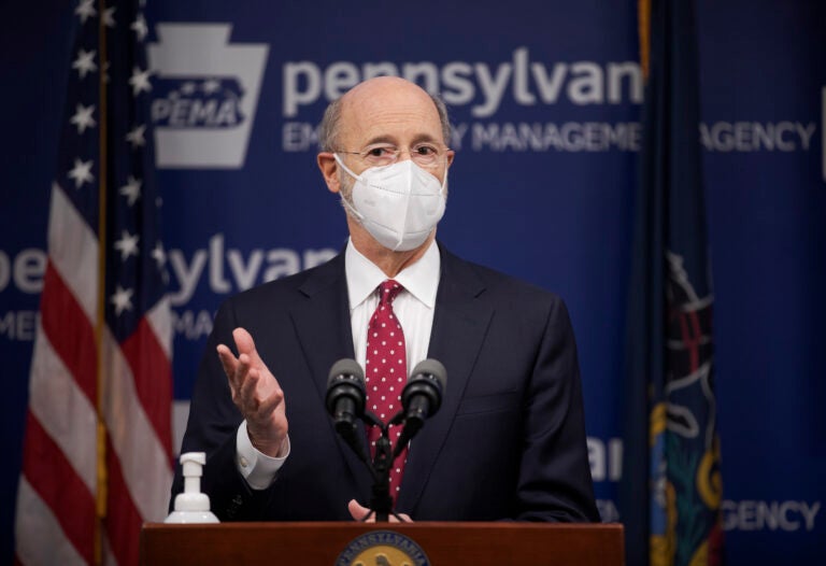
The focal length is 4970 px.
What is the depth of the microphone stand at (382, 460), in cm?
499.9
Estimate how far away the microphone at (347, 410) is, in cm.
499.0
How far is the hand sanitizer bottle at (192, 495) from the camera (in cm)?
509.8
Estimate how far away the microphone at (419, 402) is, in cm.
499.6
